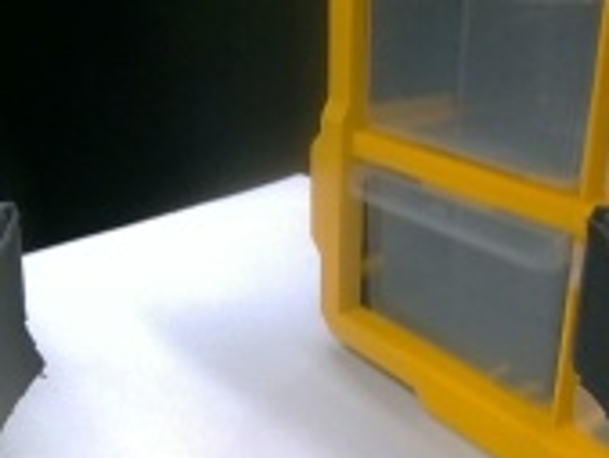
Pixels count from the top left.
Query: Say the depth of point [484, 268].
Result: roughly 34.0 cm
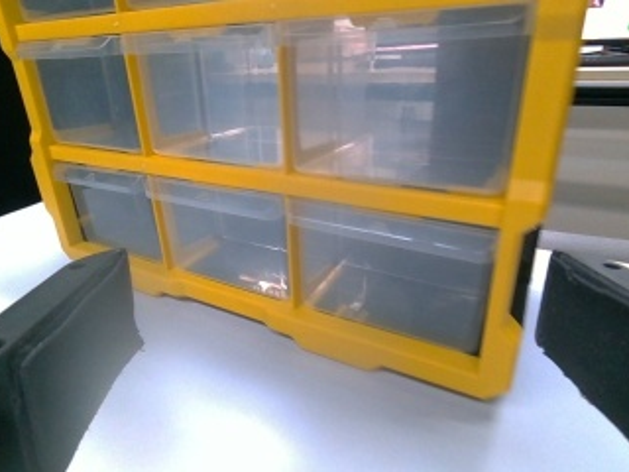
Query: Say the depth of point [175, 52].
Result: roughly 25.6 cm
